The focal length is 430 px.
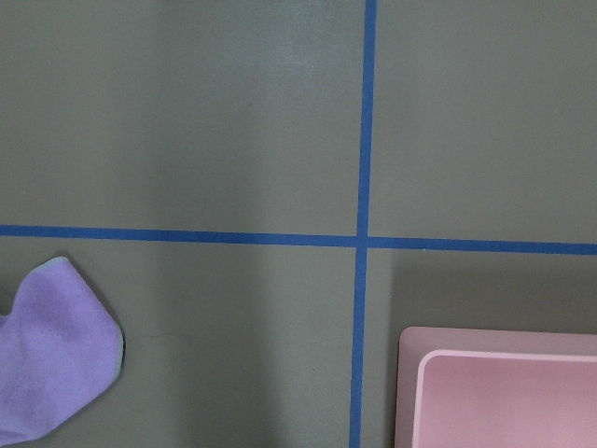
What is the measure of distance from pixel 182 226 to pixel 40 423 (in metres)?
0.216

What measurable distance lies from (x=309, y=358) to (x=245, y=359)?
0.191 feet

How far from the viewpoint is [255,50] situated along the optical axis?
39.4 cm

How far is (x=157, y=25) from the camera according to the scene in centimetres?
39.6

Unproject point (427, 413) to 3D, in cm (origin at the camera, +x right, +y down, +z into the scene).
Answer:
(11.6, 17.2, 39.0)

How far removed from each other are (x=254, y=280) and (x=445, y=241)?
0.178 meters

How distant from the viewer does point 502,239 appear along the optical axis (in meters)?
0.390

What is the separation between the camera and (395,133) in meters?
0.392

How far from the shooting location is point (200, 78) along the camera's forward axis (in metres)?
0.395

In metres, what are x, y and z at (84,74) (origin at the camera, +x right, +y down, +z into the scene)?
(-0.199, -0.137, 0.397)

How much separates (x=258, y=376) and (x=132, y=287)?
0.467 feet

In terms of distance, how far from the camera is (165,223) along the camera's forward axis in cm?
39.7

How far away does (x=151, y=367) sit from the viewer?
39.9cm

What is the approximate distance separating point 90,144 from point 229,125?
0.428 ft

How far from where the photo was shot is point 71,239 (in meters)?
0.400

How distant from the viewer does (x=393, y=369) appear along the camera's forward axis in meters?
0.393

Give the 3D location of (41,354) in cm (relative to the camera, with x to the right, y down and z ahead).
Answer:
(-22.7, 11.6, 37.9)

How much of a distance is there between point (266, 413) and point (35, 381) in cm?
20.6
